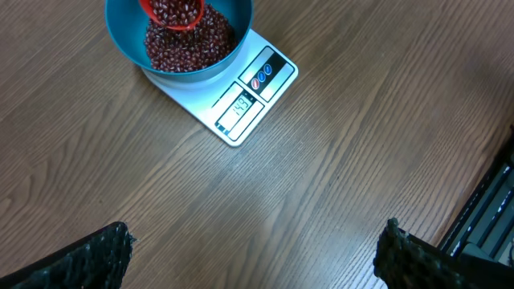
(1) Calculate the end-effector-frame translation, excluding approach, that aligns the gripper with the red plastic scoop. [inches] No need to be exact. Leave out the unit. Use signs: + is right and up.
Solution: -4, 3
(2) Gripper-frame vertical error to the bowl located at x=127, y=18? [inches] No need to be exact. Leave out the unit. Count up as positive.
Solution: 3
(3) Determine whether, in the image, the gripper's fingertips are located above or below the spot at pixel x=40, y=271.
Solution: Above
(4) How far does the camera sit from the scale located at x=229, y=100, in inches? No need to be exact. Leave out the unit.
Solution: 14
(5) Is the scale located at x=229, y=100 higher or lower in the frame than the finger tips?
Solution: Higher
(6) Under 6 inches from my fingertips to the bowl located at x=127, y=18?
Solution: No
